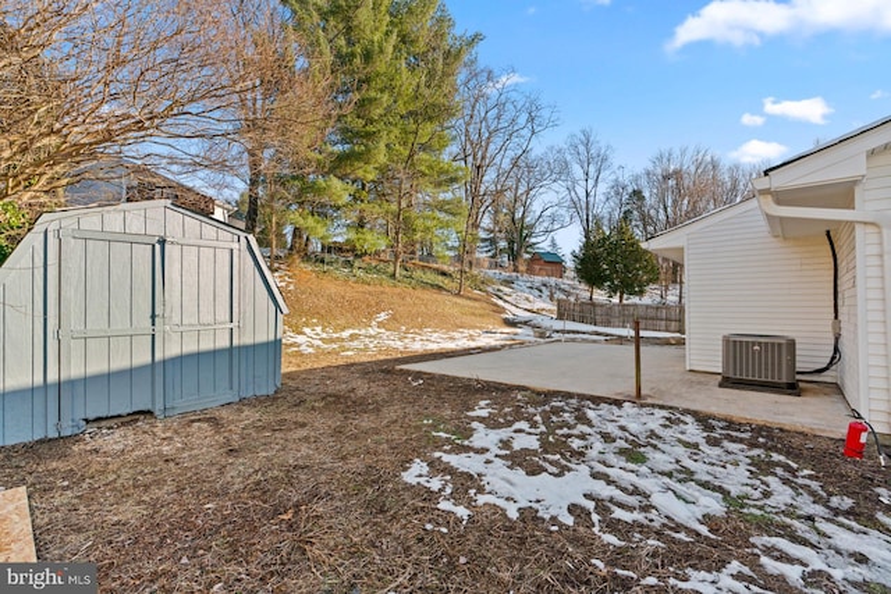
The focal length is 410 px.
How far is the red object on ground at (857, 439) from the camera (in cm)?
300.8
